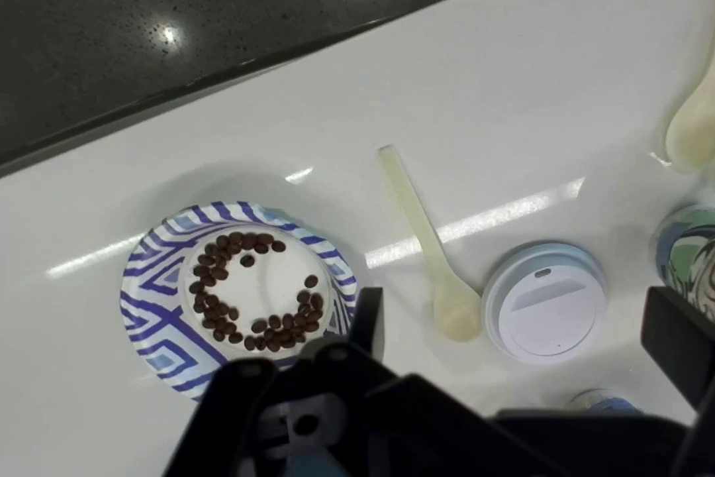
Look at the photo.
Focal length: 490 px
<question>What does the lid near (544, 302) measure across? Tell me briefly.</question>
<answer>The true width of the lid near (544, 302) is 8.5 centimetres.</answer>
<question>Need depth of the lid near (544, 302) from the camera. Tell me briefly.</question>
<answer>Seen from the camera, the lid near (544, 302) lies at a depth of 32.7 centimetres.</answer>
